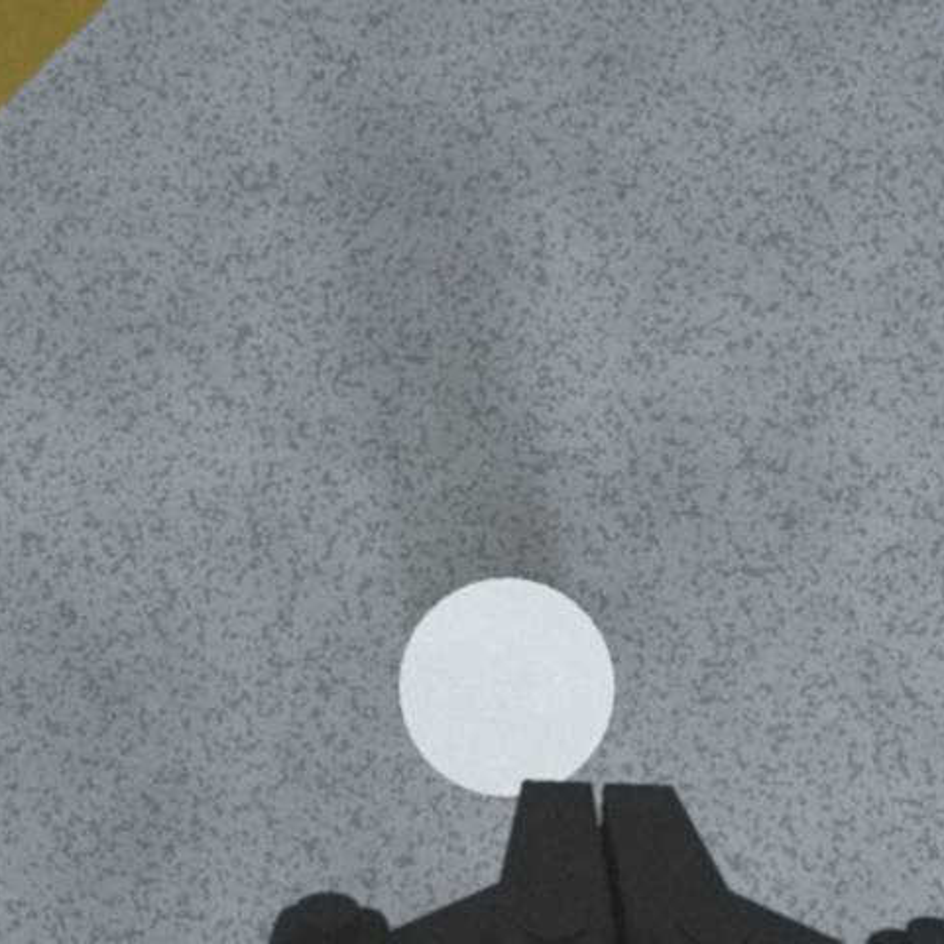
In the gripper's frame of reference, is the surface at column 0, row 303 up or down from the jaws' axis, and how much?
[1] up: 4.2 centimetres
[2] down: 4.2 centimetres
1
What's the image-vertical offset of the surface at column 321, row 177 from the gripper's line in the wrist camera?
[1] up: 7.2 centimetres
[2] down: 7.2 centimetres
1
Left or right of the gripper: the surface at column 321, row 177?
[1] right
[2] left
2
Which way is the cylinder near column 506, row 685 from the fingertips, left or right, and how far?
left: 0.8 centimetres
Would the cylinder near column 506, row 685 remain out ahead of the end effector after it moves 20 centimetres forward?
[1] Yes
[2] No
2
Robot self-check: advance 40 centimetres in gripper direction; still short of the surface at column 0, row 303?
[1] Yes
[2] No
2
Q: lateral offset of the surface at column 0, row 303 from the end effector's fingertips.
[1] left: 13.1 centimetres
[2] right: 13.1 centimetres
1
